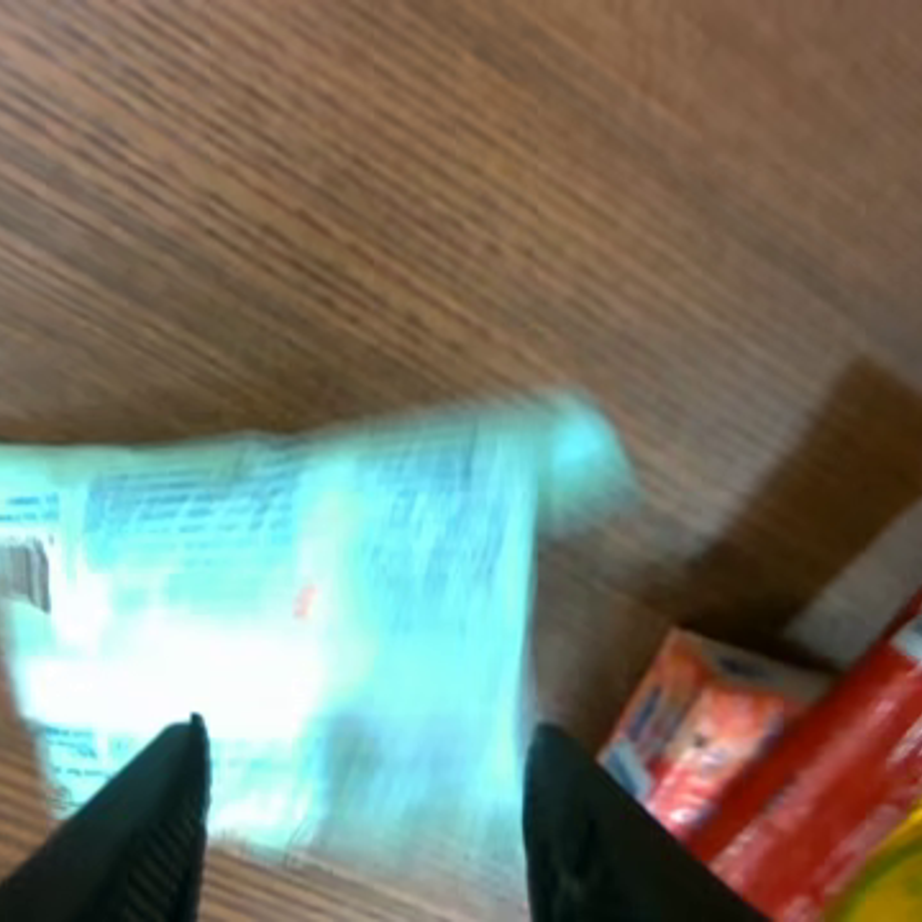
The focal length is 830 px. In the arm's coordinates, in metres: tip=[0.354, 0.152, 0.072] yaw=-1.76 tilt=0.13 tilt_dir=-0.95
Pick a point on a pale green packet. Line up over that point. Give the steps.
Pale green packet: pixel (262, 580)
Spot straight below the gripper: (335, 529)
Offset right in the picture ≈ -0.013 m
Offset up in the picture ≈ -0.010 m
Picture right, in the arm's axes = (cos(yaw), sin(yaw)) = (cos(-1.76), sin(-1.76)) = (-0.188, -0.982)
Picture up, in the arm's axes = (-sin(yaw), cos(yaw)) = (0.982, -0.188)
Move = offset right × picture right + offset up × picture up = -0.013 × (-0.188, -0.982) + (-0.010) × (0.982, -0.188) = (-0.007, 0.015) m
Target = tip + move = (0.354, 0.152) + (-0.007, 0.015) = (0.347, 0.167) m
Distance to move = √((-0.007)² + 0.015²) = 0.017 m
Lined up already (within 0.02 m)? 0.017 < 0.02, so yes
